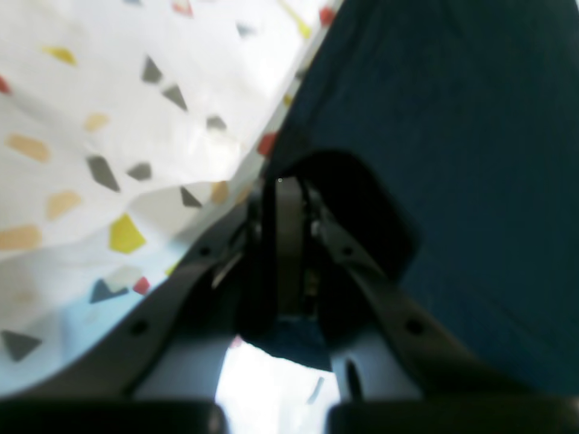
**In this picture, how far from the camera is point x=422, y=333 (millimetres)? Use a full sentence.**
The range from the camera to point x=422, y=333 is 63 millimetres.

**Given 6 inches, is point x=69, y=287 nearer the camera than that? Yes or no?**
Yes

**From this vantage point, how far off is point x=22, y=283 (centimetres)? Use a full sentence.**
From the lens, point x=22, y=283 is about 9.3 centimetres away.

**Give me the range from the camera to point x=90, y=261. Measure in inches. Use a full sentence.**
Relative to the camera, point x=90, y=261 sits at a depth of 4.1 inches.

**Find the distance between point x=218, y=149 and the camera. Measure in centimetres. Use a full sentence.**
Point x=218, y=149 has a depth from the camera of 12.2 centimetres.

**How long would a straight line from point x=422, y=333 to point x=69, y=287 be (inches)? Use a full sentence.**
The vector from point x=422, y=333 to point x=69, y=287 has a length of 4.0 inches.

